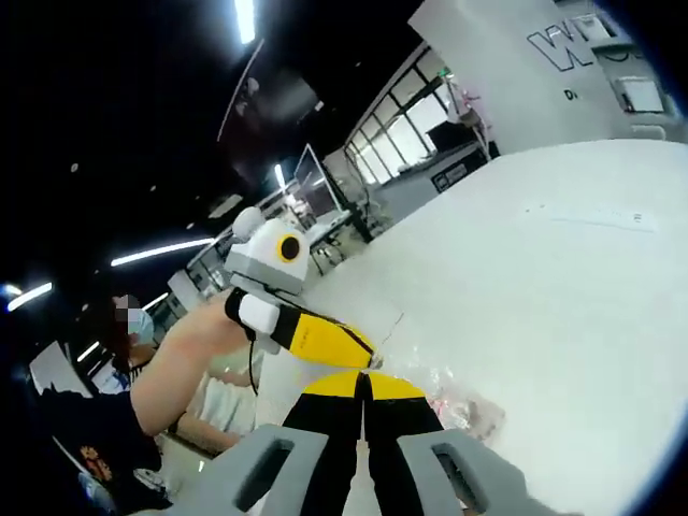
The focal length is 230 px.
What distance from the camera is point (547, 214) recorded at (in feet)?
0.936

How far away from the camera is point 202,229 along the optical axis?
4272 mm

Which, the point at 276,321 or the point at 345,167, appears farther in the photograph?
the point at 345,167

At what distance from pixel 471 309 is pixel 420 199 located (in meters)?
2.750

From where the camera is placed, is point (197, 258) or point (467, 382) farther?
point (197, 258)

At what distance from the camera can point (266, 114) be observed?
2.014ft

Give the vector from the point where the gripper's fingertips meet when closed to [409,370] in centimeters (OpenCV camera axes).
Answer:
(4.4, 5.5, 9.3)

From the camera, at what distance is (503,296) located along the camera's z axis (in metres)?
0.224

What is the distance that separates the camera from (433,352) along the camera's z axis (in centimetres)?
22.3

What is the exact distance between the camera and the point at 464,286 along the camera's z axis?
0.285m

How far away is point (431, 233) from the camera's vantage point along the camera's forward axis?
1.715 ft

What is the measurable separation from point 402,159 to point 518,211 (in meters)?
4.705

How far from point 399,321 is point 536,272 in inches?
7.82

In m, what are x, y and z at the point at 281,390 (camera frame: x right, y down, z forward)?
(-0.120, 0.195, 0.305)

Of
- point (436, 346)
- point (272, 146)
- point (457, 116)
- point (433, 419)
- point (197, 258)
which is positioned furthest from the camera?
point (197, 258)

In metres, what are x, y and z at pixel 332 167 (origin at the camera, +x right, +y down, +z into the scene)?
(-0.577, -2.343, 4.914)

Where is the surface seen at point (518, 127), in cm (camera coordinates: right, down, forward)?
(167.5, -145.6, 156.6)

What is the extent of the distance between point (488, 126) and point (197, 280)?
21.102ft

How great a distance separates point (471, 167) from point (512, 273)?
2723 mm

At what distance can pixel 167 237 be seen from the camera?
10.578 ft

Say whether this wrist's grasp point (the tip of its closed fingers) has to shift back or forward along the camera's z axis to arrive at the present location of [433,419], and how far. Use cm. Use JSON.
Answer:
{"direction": "back", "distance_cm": 6.3}

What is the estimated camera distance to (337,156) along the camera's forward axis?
500.2cm

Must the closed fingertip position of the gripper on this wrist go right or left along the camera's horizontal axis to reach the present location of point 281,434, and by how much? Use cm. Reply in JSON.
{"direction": "left", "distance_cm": 3.4}

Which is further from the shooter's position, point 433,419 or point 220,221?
point 220,221

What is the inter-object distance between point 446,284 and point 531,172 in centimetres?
51.4

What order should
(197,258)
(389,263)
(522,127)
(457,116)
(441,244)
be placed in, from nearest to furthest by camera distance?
(441,244)
(389,263)
(522,127)
(457,116)
(197,258)

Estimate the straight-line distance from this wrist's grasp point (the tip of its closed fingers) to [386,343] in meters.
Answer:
0.162
